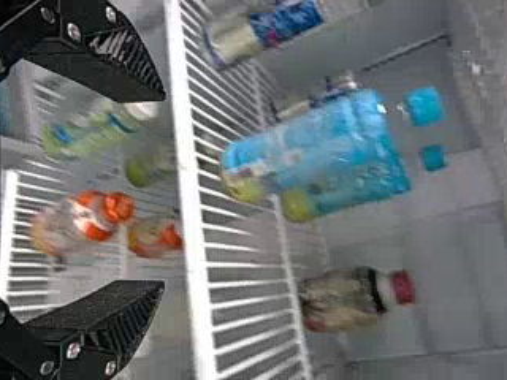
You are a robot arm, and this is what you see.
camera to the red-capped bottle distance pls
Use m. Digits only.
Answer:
0.377
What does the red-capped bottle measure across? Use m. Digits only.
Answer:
0.061
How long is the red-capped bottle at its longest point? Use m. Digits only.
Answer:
0.128
